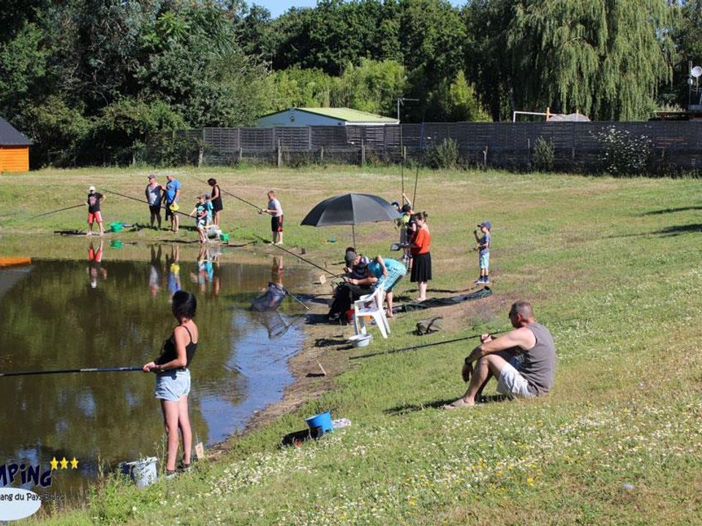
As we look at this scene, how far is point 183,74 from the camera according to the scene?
5156 cm

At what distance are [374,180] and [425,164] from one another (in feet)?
12.7

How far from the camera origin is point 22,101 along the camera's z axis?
55.0 meters

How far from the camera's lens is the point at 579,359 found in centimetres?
1180

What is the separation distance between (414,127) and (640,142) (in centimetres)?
1115

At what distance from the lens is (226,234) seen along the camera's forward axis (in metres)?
30.0

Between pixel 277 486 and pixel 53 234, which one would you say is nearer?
pixel 277 486

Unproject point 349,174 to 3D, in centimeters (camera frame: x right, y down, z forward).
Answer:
(-5, -403, 4406)

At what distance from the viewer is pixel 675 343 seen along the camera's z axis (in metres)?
11.5

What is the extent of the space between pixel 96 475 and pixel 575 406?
5.23 m

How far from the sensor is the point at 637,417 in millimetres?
8836

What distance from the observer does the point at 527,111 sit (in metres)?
48.8

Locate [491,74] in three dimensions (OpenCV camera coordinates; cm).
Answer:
(862, -1158, 5903)

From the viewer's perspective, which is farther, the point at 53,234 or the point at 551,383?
the point at 53,234

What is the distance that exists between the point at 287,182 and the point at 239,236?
1228cm

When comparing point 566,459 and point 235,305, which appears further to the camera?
point 235,305

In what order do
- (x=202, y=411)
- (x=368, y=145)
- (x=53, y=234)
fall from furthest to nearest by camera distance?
(x=368, y=145) → (x=53, y=234) → (x=202, y=411)

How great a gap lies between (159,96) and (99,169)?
523cm

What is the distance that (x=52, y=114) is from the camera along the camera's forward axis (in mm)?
53969

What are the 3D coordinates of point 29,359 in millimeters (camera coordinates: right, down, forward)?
(-5210, 1559, 15625)

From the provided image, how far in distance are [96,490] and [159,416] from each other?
9.14 feet

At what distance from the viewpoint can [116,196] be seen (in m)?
38.7

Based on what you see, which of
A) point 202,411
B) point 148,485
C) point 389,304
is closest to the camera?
point 148,485
